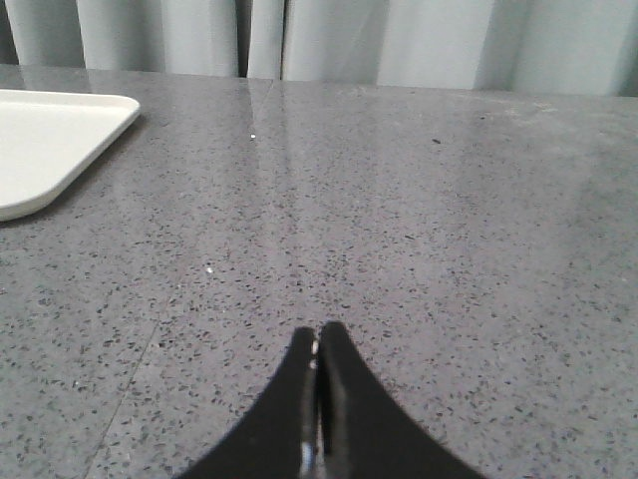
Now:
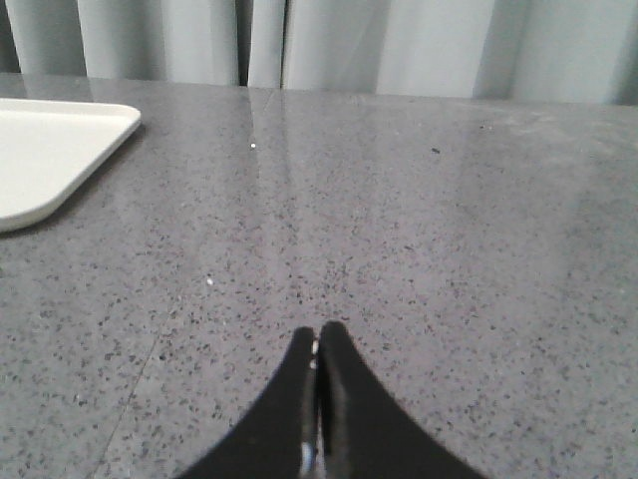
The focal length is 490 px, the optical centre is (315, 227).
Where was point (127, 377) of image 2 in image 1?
[126, 364]
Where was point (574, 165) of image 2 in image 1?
[576, 155]
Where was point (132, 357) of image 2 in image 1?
[131, 344]
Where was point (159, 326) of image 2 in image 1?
[158, 314]
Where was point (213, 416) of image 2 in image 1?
[213, 401]
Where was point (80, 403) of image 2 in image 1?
[79, 389]
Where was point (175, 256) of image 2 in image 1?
[175, 246]
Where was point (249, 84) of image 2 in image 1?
[249, 75]
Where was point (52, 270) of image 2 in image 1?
[50, 259]
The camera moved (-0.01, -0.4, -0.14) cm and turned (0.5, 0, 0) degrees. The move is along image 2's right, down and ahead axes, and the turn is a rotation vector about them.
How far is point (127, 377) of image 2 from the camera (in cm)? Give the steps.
In image 1: (126, 364)
Lens distortion: small
Without the rotation = (126, 364) rotated by (-0.5, 0, 0) degrees = (126, 369)
Shift in y = 369 - 377 = -8 px, too small to triangulate
Depth by eye: about 19.6 cm
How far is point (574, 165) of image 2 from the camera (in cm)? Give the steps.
In image 1: (576, 155)
Lens distortion: small
Without the rotation = (576, 155) rotated by (-0.5, 0, 0) degrees = (576, 159)
Shift in y = 159 - 165 = -6 px, too small to triangulate
Depth by eye: about 42.0 cm
